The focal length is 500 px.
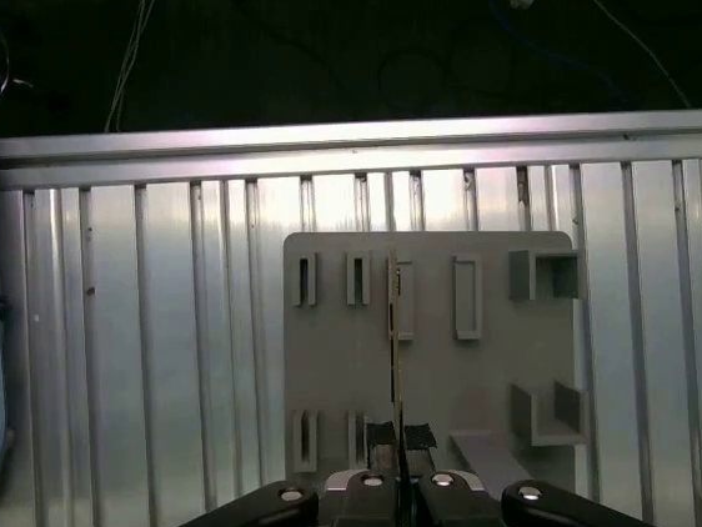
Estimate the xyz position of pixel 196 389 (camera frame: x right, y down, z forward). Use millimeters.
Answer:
(-110, 90, 358)

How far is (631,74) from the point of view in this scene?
119.9 cm

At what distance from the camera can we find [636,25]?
1.201 m

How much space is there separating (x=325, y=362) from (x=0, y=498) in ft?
0.813

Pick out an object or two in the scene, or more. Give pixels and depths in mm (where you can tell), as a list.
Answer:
- grey fixture plate (436,362): 349 mm
- ram (397,326)

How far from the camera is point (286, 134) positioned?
14.15 inches

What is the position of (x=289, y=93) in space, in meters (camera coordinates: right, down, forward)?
(-0.148, -0.410, 1.184)

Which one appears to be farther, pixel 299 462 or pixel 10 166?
pixel 10 166

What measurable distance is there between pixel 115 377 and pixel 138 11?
1145 mm

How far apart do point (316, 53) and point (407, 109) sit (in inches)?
10.20

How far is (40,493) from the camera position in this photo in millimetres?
357

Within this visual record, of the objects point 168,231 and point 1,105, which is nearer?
point 168,231

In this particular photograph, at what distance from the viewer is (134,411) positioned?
35.8 cm

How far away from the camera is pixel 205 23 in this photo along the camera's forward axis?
3.914 ft

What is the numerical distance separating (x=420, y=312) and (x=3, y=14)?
4.561 ft

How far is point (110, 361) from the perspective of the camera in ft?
1.175

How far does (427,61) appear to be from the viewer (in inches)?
46.77

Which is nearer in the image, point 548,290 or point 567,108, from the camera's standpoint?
point 548,290
